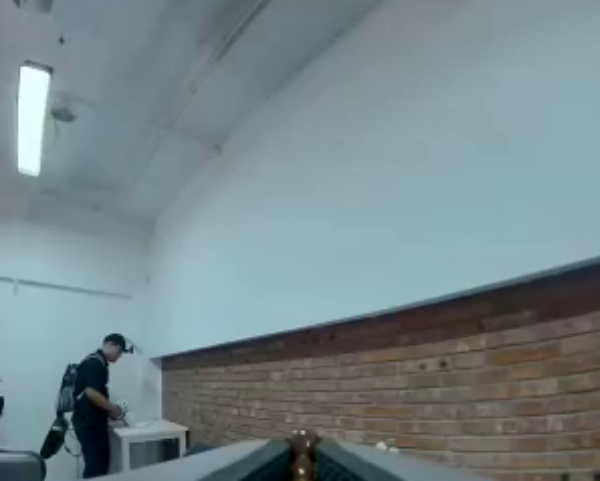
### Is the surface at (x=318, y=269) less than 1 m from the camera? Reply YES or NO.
NO.

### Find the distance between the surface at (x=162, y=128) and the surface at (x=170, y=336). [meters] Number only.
1.77

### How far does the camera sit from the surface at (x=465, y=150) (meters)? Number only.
0.99

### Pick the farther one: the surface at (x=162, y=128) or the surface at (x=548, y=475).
surface at (x=162, y=128)

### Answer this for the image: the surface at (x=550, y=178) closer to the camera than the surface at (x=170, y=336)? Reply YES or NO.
YES.

